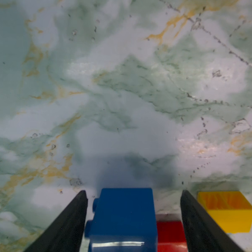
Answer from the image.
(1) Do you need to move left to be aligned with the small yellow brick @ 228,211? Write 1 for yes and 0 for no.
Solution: 0
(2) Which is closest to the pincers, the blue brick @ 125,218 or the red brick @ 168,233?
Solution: blue brick
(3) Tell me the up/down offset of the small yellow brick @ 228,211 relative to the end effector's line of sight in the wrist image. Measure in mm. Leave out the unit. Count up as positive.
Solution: -7
